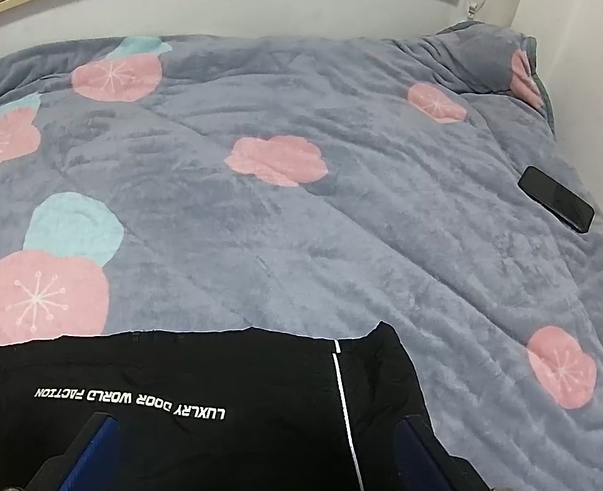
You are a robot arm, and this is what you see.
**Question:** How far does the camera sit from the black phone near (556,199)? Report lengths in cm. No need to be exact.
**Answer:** roughly 62 cm

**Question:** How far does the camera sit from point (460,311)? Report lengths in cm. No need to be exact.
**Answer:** roughly 46 cm

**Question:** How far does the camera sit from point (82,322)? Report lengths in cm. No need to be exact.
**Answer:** roughly 40 cm

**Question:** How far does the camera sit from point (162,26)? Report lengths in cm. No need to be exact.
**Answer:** roughly 80 cm

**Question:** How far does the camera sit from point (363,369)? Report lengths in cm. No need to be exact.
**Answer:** roughly 35 cm

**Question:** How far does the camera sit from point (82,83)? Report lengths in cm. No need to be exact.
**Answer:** roughly 71 cm

